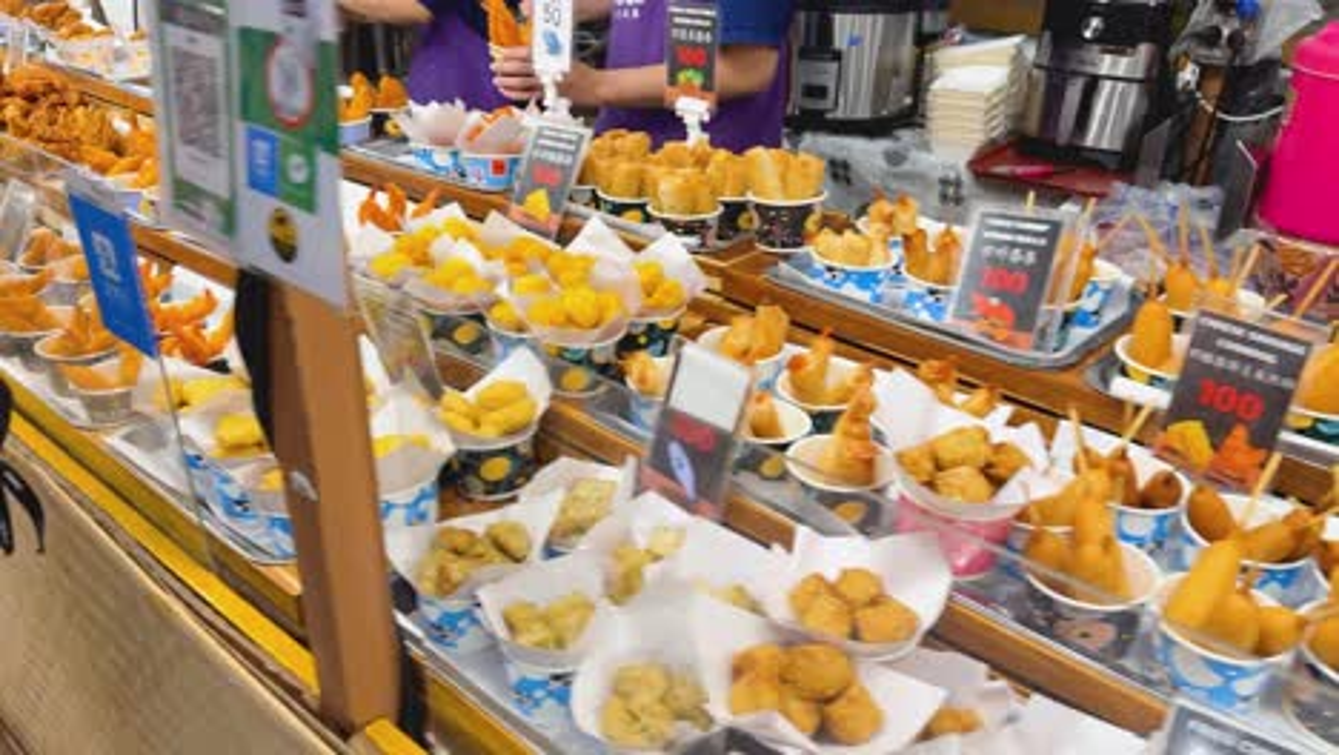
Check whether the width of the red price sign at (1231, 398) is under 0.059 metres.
no
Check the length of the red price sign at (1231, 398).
about 0.14 metres
